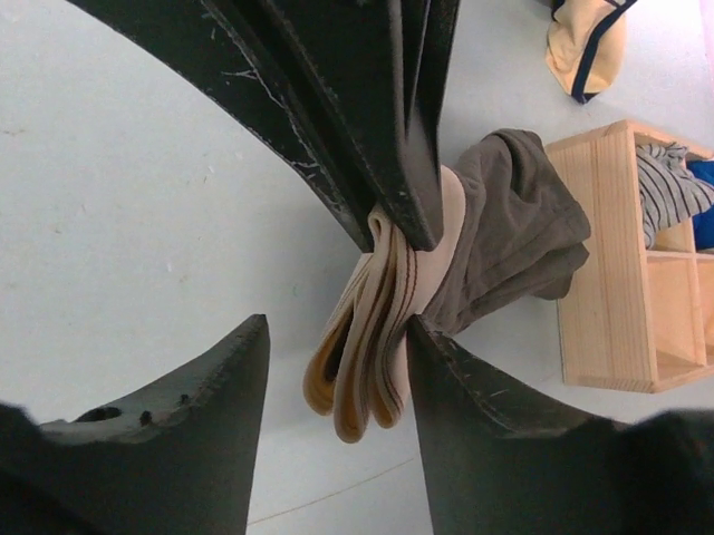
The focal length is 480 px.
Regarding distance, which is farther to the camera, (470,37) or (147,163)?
(470,37)

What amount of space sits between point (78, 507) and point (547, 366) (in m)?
0.302

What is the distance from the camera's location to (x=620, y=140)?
28.5 centimetres

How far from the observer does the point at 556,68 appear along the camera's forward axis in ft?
1.119

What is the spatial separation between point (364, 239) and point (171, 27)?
64mm

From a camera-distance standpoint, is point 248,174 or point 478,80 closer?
point 248,174

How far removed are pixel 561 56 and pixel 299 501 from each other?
1.066 feet

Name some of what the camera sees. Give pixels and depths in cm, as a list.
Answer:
- underwear (514, 223): 23.3 cm

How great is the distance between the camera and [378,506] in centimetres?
21.8

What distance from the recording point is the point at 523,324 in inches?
11.71

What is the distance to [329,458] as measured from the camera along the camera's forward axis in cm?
20.5

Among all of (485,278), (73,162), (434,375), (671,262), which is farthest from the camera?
(671,262)

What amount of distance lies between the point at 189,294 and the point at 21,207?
0.197 ft

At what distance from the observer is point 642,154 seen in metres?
0.304

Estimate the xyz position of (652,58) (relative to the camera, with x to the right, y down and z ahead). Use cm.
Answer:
(27.3, -19.4, 45.2)

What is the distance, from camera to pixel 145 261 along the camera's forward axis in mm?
168

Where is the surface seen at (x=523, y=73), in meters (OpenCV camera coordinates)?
(0.111, -0.130, 0.324)

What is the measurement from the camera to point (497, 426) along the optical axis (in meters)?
0.067
